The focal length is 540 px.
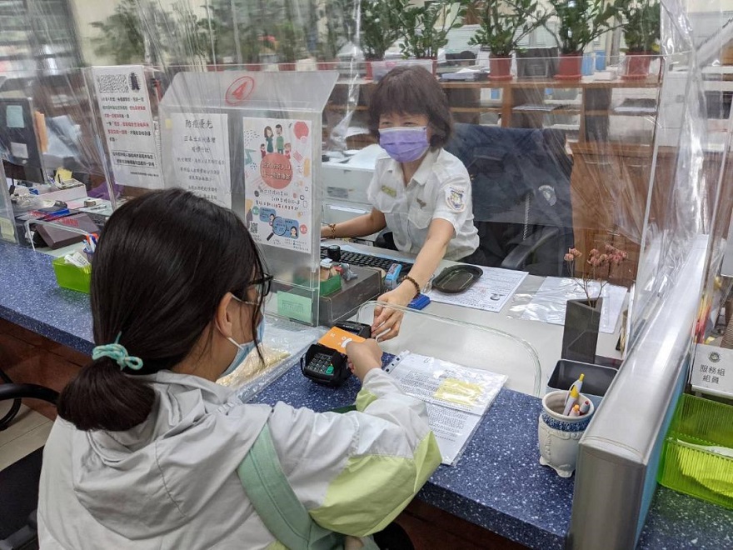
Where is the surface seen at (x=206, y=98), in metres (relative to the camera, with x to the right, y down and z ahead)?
(-0.41, -0.46, 1.41)

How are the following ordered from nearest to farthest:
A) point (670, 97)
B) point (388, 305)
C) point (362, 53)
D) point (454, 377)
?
point (670, 97), point (454, 377), point (388, 305), point (362, 53)

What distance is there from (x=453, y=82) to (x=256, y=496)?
5.82 ft

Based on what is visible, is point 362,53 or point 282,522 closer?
point 282,522

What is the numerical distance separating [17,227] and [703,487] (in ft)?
7.42

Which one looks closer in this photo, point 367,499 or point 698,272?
point 367,499

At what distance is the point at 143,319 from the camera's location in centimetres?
69

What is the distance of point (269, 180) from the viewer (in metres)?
1.30

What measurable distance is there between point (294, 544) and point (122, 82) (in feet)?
4.58

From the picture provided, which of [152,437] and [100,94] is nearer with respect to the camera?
[152,437]

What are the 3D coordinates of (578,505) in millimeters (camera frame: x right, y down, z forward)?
(258, 281, 664)

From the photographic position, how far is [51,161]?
260 centimetres

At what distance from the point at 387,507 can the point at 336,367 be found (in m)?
0.38

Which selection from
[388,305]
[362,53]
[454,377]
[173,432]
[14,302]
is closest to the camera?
[173,432]

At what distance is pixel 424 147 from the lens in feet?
6.29

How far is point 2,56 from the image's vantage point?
2361 millimetres

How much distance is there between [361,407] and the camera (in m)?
0.90

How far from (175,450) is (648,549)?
61 centimetres

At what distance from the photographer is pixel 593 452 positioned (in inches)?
24.5

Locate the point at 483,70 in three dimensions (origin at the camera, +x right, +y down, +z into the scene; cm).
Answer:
(44, -77, 204)

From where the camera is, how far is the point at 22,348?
218cm

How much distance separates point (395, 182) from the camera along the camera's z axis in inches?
85.0

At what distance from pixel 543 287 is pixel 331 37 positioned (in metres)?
1.20
